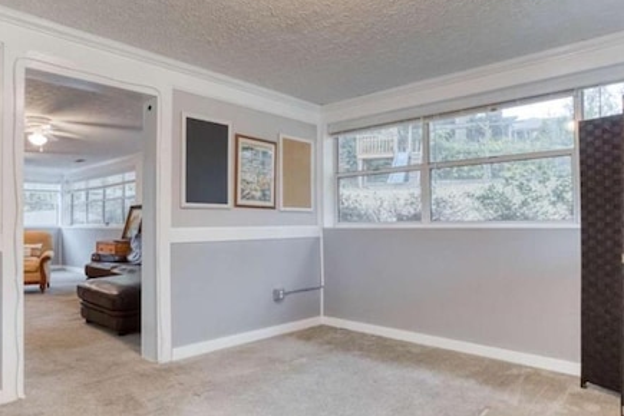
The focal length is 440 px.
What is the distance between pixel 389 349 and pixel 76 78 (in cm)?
331

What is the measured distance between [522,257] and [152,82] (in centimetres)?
325

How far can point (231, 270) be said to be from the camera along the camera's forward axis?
3964 mm

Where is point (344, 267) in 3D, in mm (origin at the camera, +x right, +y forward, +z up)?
(344, 4729, -646)

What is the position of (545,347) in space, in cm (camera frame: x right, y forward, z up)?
(178, 345, -107)

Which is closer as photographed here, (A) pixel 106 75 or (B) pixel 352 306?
(A) pixel 106 75

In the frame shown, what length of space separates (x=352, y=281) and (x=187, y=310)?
1822 mm

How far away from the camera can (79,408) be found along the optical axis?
2.49 m

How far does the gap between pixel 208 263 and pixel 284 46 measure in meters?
1.90

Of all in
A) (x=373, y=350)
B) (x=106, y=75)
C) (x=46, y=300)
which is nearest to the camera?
(x=106, y=75)

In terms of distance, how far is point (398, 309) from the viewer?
4.29 m

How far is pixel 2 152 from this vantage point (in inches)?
102

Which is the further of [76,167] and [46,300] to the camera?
[76,167]

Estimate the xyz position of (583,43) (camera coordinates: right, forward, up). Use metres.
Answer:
(1.92, 3.28, 1.17)

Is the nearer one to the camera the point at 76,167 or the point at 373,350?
the point at 373,350

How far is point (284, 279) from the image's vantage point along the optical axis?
4.48 m

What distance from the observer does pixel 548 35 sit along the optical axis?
3.16 metres

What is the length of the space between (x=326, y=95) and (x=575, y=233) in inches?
99.5

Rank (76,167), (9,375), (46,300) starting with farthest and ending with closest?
(76,167), (46,300), (9,375)

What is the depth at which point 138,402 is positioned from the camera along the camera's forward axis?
2.60 metres

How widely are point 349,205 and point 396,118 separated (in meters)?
1.09

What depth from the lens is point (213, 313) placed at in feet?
12.4

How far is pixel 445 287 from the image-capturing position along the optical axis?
399 cm
